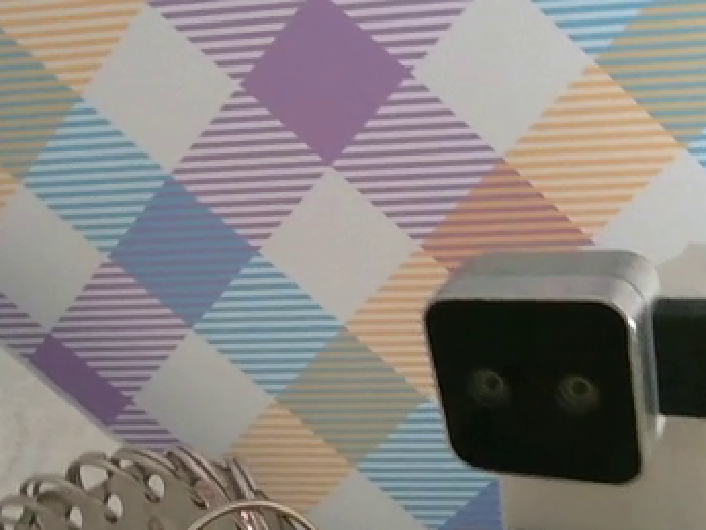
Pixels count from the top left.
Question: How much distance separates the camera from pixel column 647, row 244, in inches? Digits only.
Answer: 22.8

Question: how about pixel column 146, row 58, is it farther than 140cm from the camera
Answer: no

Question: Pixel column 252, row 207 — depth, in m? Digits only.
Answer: 0.615

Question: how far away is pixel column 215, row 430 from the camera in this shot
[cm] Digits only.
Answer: 66.8

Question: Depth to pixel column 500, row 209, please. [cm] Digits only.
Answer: 58.8

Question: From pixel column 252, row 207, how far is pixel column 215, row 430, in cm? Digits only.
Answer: 19.4

